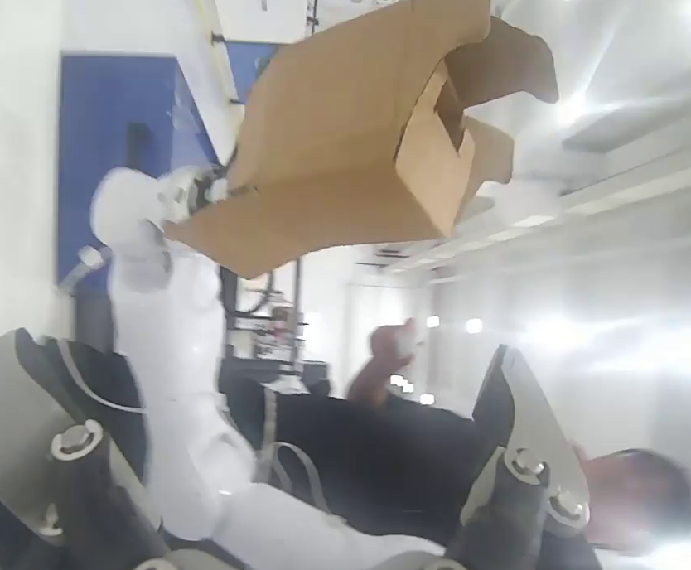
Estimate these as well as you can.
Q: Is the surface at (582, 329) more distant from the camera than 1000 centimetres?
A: no
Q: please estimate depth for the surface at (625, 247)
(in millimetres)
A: Around 6074 millimetres.
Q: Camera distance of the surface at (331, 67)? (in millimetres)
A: I'd estimate 199 millimetres.
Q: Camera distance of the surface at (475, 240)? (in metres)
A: Depth: 7.524 metres.
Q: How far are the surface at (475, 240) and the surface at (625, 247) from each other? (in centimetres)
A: Around 225.3 centimetres.
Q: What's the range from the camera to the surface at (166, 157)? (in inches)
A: 26.5 inches from the camera.
